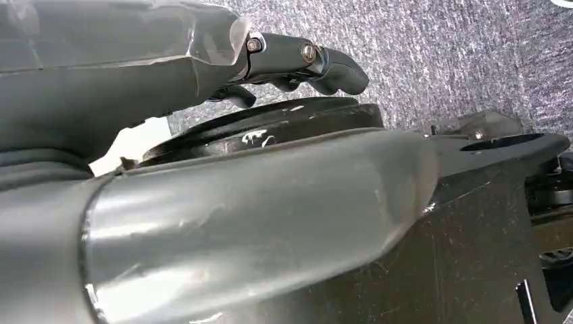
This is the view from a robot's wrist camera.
camera range to the spot at (396,121) - 0.610 m
the spot at (371,293) depth estimate - 0.089 m
closest between the spot at (546,197) and the spot at (414,271) - the spot at (414,271)
camera depth of the spot at (456,288) - 0.105 m
nearest to cam (the spot at (557,34)|the spot at (389,61)) - the spot at (557,34)
